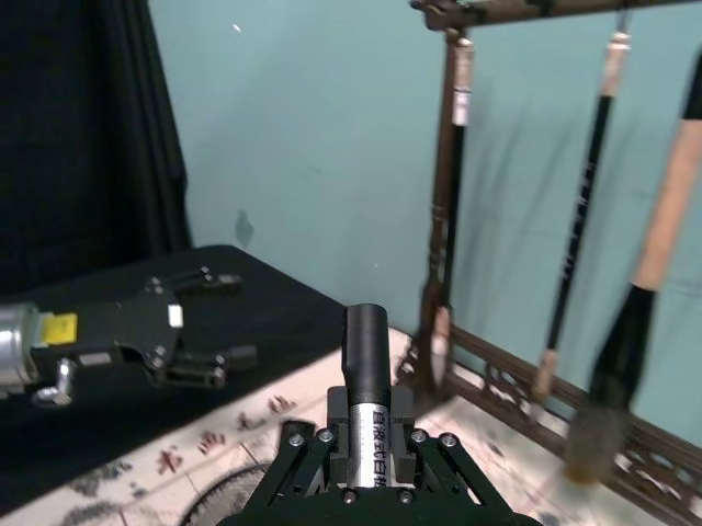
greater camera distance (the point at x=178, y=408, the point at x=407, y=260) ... The point at x=407, y=260
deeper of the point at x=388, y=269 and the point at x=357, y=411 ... The point at x=388, y=269
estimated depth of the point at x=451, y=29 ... 25.6 cm
